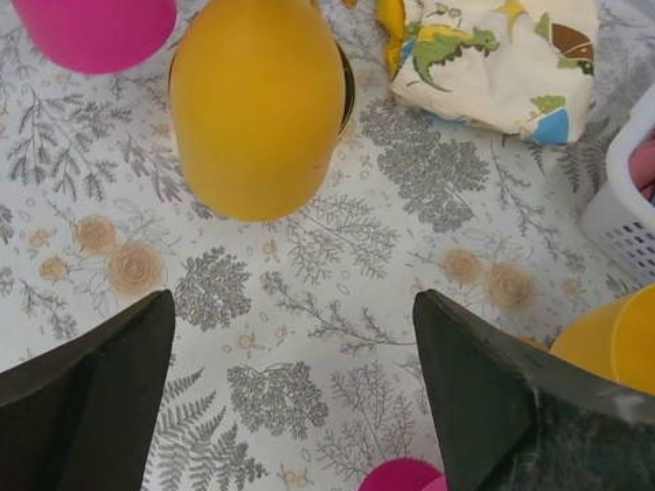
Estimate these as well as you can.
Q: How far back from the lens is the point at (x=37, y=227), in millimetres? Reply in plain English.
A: From the lens, the point at (x=37, y=227) is about 384 millimetres away.
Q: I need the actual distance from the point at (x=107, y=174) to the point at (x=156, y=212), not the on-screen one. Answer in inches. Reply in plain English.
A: Between the point at (x=107, y=174) and the point at (x=156, y=212), the distance is 2.0 inches.
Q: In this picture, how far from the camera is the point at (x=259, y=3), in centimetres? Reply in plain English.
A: Relative to the camera, the point at (x=259, y=3) sits at a depth of 17.8 centimetres.
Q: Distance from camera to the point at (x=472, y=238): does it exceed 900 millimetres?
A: No
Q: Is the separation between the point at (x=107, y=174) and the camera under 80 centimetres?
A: Yes
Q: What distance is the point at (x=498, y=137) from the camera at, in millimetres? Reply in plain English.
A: The point at (x=498, y=137) sits 470 millimetres from the camera.
